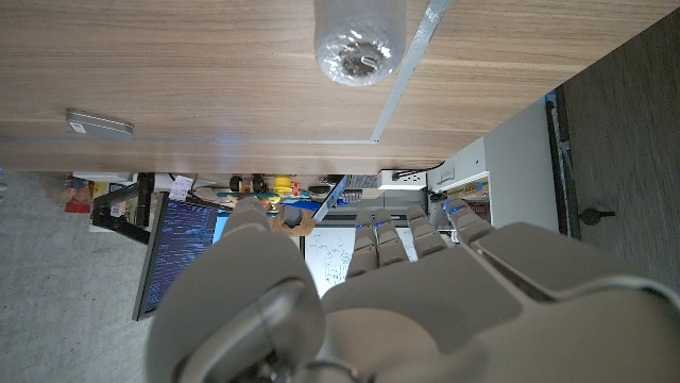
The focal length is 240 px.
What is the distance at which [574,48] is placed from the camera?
26.1cm

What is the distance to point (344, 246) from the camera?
2.25 metres

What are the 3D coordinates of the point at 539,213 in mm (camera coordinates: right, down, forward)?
(1295, 60, 1539)

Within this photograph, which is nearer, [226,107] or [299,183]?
[226,107]

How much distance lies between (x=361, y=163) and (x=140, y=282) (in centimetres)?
75.8

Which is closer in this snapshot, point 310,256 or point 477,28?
point 477,28

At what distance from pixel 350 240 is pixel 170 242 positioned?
1607mm

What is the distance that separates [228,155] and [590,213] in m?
1.88

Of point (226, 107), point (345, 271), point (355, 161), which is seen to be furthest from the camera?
point (345, 271)

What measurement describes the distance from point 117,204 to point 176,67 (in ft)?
3.10

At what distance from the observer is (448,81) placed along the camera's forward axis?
31.5 cm

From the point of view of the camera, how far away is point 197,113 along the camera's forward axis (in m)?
0.39

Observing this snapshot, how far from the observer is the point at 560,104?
60.83 inches

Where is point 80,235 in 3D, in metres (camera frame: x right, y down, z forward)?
(-1.236, 0.141, 1.116)

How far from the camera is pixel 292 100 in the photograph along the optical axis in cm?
35.6

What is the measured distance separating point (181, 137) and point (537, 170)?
1964mm

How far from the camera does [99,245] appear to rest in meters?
1.21

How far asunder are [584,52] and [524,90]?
72mm

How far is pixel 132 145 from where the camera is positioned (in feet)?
1.73

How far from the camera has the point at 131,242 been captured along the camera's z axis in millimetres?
1408

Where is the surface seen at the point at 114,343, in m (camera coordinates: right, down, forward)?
(-1.248, 0.706, 1.295)

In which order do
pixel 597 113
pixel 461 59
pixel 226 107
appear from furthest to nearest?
pixel 597 113
pixel 226 107
pixel 461 59

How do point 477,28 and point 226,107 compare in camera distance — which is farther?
point 226,107
